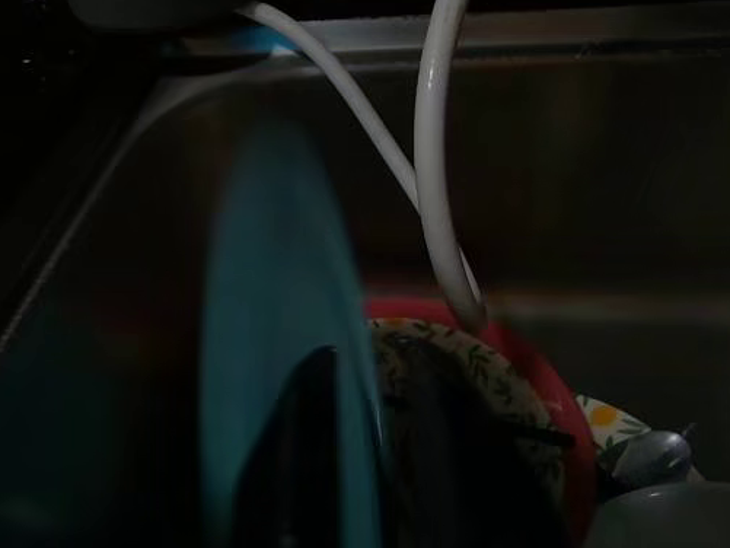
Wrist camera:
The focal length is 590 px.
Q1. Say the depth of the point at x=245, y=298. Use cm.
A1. ~21.0 cm

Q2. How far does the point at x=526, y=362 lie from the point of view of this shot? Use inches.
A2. ~14.7 in

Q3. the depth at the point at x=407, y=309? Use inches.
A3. ~15.9 in

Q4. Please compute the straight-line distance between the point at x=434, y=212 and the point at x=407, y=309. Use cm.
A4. ~19.9 cm

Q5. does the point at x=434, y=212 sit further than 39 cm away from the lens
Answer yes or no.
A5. no

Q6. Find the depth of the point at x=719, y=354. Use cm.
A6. ~39.5 cm

